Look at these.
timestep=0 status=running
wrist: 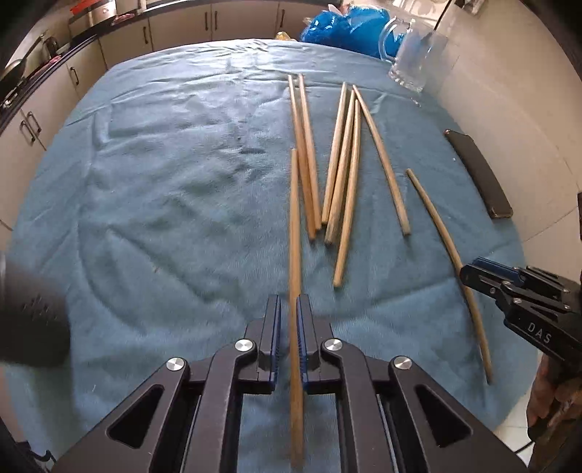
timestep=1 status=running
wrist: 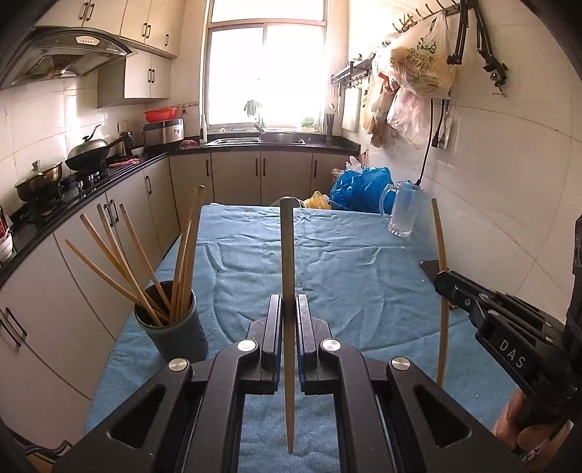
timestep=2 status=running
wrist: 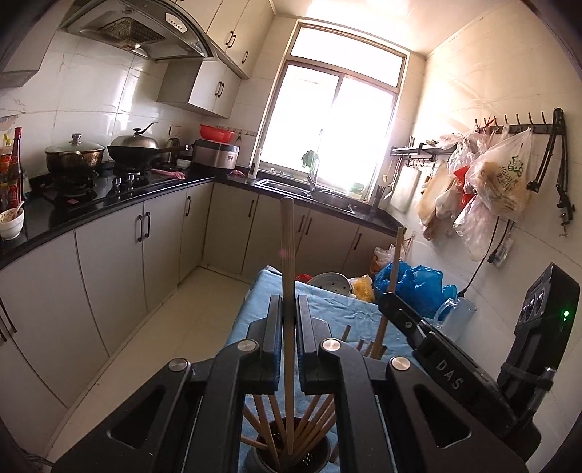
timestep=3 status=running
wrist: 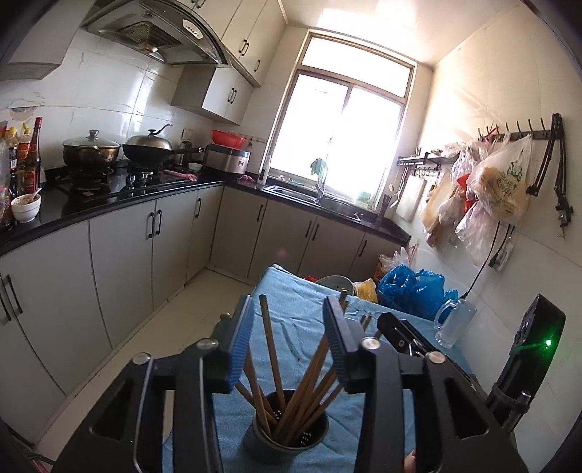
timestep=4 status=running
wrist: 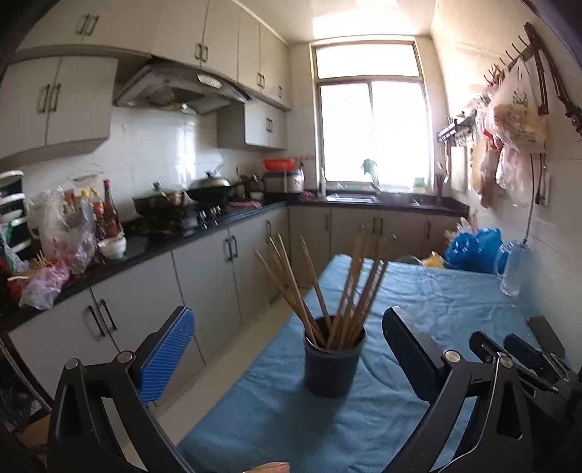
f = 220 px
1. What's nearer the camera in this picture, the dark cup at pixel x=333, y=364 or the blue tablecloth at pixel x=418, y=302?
the dark cup
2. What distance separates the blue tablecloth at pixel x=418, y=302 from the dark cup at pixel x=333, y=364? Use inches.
14 inches
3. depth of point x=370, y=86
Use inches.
68 inches
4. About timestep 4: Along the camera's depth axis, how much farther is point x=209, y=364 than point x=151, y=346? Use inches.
40 inches
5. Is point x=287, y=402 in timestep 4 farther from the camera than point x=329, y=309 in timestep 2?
no
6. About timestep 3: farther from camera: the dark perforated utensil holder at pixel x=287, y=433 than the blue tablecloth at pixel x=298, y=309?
no
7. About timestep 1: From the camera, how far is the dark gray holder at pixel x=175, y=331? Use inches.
8 inches
